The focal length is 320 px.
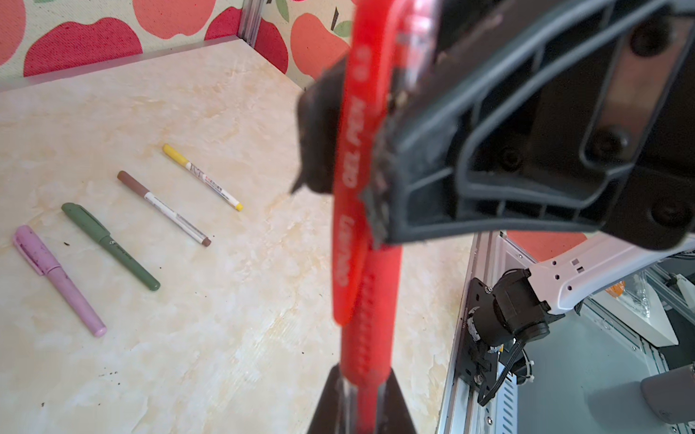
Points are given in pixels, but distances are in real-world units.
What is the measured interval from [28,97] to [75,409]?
38.7 cm

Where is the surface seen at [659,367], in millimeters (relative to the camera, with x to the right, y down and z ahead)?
(760, 341, 766)

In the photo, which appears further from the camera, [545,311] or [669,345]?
[669,345]

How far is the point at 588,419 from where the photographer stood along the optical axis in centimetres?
56.5

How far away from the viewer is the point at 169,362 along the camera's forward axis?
34.5cm

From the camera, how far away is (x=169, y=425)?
318 mm

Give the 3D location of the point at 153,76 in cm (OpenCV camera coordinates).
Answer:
(-33.8, -23.1, 55.6)

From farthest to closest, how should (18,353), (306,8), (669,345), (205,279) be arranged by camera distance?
1. (669,345)
2. (306,8)
3. (205,279)
4. (18,353)

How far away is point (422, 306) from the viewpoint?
54.0cm

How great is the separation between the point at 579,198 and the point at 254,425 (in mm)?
377

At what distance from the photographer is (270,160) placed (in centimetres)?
57.0

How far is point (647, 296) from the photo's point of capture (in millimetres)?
847

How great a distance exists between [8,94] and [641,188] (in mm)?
641

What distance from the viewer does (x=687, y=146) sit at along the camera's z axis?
72mm

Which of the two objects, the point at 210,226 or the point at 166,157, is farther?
the point at 166,157

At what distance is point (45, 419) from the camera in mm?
286

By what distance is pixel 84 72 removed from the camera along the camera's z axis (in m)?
0.500

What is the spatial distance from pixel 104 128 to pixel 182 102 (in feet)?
0.429

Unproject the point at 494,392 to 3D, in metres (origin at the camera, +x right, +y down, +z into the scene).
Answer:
(0.215, 0.239, 0.471)

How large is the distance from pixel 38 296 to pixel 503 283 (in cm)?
56.3

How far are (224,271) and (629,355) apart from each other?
0.905 m

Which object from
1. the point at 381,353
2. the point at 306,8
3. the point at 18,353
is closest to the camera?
the point at 381,353

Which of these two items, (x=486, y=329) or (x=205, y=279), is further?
(x=486, y=329)
